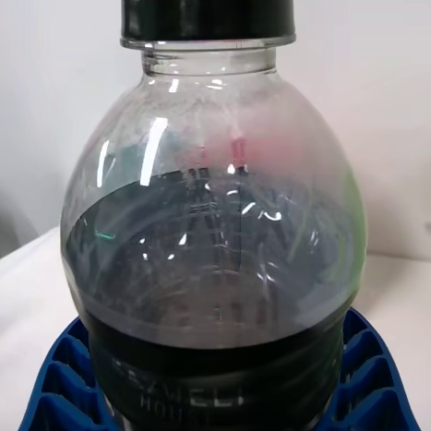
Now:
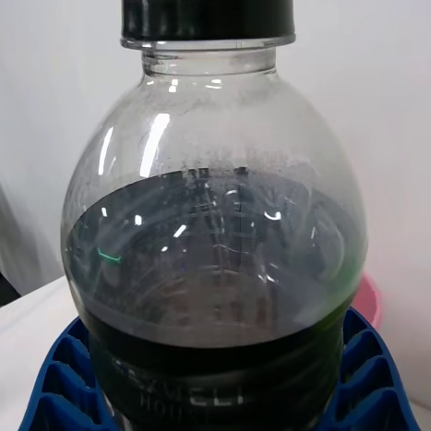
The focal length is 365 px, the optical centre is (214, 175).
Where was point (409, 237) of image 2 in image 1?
[347, 107]
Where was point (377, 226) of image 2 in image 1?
[322, 105]
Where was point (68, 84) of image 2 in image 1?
[32, 41]
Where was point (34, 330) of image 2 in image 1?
[28, 276]
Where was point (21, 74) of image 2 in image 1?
out of view
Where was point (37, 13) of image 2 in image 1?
out of view
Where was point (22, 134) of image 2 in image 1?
out of view
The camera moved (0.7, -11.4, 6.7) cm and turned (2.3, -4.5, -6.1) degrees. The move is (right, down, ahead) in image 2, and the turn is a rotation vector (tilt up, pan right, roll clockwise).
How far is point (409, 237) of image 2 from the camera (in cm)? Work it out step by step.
Match in image 1: (347, 107)
Lens distortion: small
With the camera's turn undone = (347, 107) rotated by (-2.3, 4.5, 6.1) degrees = (386, 136)
Shift in y = 136 − 237 = -101 px
Pixels from centre = 136 − 175 = -39 px
Depth = (focal length × move down − pixels from centre × move ahead) ÷ shift = (365 × (-11.4) − (-39) × 6.7) ÷ (-101) = (-4161 − (-261.3)) ÷ (-101) = -3899.7 ÷ (-101) = 38.6 cm
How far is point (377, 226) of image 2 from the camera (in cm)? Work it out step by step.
Match in image 1: (322, 105)
Lens distortion: small
With the camera's turn undone = (322, 105) rotated by (-2.3, 4.5, 6.1) degrees = (359, 132)
Shift in y = 132 − 226 = -94 px
Pixels from centre = 132 − 175 = -43 px
Depth = (focal length × move down − pixels from centre × move ahead) ÷ shift = (365 × (-11.4) − (-43) × 6.7) ÷ (-94) = (-4161 − (-288.1)) ÷ (-94) = -3872.9 ÷ (-94) = 41.2 cm
